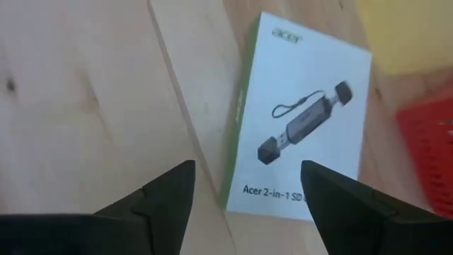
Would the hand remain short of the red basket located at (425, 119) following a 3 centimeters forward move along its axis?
yes

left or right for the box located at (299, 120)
Aligning the TCP with the box located at (299, 120) requires a shift to the right.

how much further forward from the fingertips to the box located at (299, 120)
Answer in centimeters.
The forward offset of the box located at (299, 120) from the gripper's fingertips along the gripper's pointing direction is 3.3 centimeters.

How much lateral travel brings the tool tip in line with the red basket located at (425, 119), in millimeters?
Centering the tool tip on the red basket located at (425, 119) calls for a sideways translation of 127 millimeters right.

